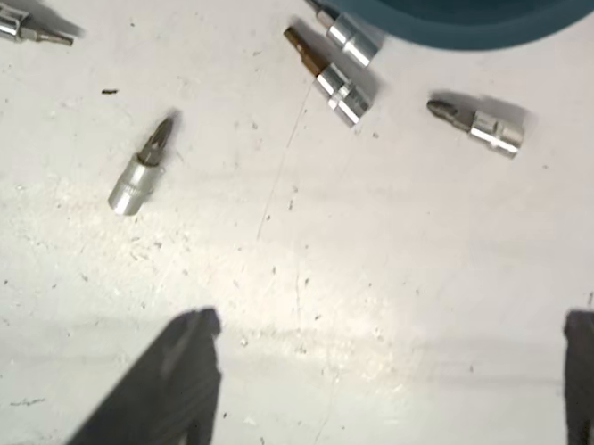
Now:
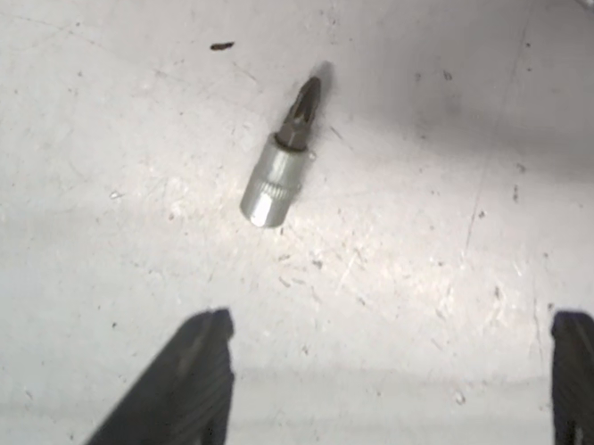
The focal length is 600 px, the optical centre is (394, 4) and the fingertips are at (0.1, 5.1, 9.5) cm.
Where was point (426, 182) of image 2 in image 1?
[235, 193]
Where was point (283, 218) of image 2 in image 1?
[137, 210]
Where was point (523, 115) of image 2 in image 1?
[298, 155]
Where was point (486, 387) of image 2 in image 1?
[262, 335]
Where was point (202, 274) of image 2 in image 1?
[75, 247]
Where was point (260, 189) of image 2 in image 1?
[123, 189]
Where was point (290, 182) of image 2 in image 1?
[145, 186]
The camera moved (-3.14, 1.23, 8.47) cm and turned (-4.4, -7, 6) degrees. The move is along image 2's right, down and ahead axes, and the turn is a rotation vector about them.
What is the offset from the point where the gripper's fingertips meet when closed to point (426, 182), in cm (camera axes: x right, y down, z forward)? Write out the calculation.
Match in image 1: (235, 193)
Lens distortion: small
Without the rotation = (235, 193) rotated by (4.4, 7, -6) degrees = (331, 151)
Shift in x = 331 - 426 = -95 px
Pixels from centre = 331 - 394 = -63 px
Depth = (focal length * move right - pixels from centre * move ahead) / shift = (600 * (-3.14) - (-63) * 8.47) / (-95) = (-1884 - (-533.61)) / (-95) = -1350.39 / (-95) = 14.2 cm
Right of the camera ≈ 0.8 cm
Down from the camera ≈ 3.9 cm
Offset = (right, down, depth) - fingertips = (0.8, 3.9, 14.2) - (0.1, 5.1, 9.5) = (0.7, -1.2, 4.7) cm
Between the fingers? no
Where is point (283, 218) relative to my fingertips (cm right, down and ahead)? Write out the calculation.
Match in image 1: (137, 210)
Lens distortion: small, but non-square pixels can throw off triangulation
Depth ≈ 13.7 cm
Right of the camera ≈ -2.5 cm
Down from the camera ≈ 4.5 cm
Offset = (right, down, depth) - fingertips = (-2.5, 4.5, 13.7) - (0.1, 5.1, 9.5) = (-2.6, -0.6, 4.2) cm
Between the fingers? no
